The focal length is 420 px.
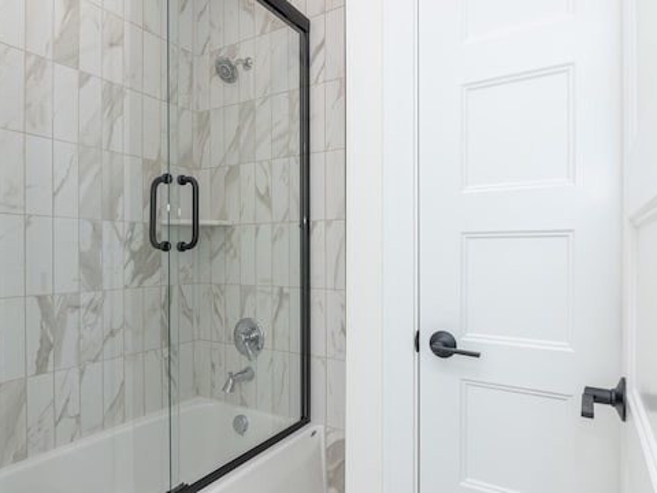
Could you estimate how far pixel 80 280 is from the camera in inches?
55.6

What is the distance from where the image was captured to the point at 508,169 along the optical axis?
3.59 feet

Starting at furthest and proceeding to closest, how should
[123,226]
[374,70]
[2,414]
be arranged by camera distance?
[123,226] > [2,414] > [374,70]

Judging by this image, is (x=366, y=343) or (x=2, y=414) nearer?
(x=366, y=343)

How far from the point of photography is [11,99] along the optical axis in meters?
1.24

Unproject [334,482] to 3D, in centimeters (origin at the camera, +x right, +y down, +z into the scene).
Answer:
(2, 90, 160)

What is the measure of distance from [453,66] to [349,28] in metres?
0.33

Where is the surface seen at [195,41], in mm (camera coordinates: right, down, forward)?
(-460, -704, 1437)

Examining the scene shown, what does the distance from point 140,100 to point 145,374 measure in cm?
102

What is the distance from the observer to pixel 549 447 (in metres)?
1.04

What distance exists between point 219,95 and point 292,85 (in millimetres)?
290

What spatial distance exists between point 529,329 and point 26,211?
1481 mm

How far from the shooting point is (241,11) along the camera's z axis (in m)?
1.57

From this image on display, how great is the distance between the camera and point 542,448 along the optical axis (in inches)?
41.2

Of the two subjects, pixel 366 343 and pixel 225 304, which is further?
pixel 225 304

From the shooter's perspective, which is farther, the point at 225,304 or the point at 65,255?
the point at 225,304

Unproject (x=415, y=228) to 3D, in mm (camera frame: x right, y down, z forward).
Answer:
(242, -52, 1179)

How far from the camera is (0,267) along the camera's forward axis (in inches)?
48.1

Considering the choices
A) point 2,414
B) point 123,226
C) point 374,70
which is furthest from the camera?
point 123,226

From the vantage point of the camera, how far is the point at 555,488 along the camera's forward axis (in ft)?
3.38

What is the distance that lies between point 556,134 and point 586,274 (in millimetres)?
347

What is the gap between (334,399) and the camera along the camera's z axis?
64.1 inches

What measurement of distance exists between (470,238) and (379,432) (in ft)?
1.80
